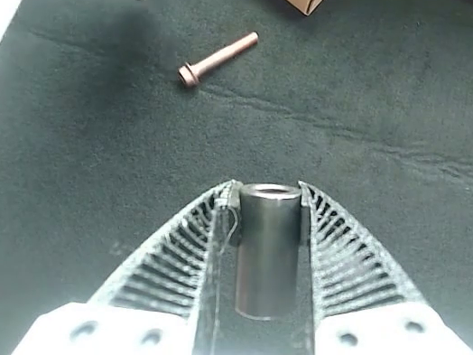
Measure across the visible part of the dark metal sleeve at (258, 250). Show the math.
Actual span: about 2.0 cm
Endpoints: (237, 250), (298, 252)
Span in the image = sqrt((298 - 237)^2 + (252 - 250)^2) = 61 px
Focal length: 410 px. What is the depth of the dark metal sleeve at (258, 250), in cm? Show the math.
Depth = focal length * actual span / span in the image = 410 * 2.0 / 61 = 13.4 cm
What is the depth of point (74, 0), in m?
0.365
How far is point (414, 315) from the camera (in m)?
0.079
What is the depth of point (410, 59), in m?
0.392
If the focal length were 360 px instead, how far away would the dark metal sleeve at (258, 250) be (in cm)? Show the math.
Depth = focal length * actual span / span in the image = 360 * 2.0 / 61 = 11.8 cm
